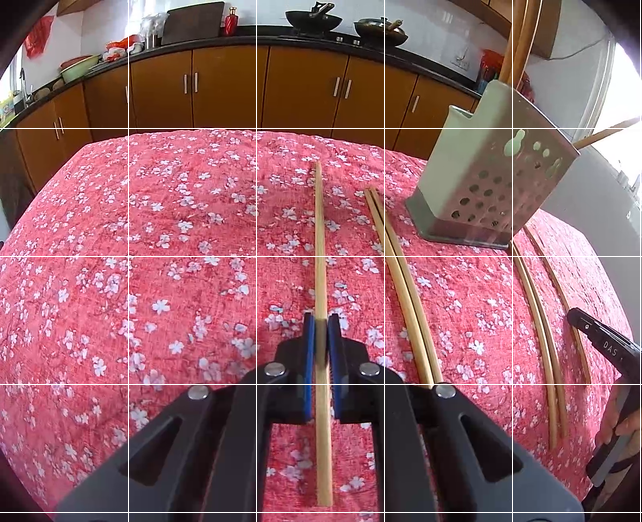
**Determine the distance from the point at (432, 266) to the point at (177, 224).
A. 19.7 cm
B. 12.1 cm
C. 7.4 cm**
A. 19.7 cm

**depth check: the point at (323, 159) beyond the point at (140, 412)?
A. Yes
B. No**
A. Yes

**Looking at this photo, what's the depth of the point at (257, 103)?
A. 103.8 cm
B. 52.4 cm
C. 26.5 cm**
A. 103.8 cm

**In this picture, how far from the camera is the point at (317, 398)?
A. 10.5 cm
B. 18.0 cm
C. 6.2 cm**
A. 10.5 cm

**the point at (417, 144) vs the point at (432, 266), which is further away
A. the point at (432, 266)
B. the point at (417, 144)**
B. the point at (417, 144)

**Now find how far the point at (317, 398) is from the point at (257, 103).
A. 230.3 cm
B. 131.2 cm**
B. 131.2 cm

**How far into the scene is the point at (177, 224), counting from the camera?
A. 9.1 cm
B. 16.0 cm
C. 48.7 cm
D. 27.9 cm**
B. 16.0 cm

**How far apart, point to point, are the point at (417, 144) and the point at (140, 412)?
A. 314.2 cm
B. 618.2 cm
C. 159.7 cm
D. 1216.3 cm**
C. 159.7 cm

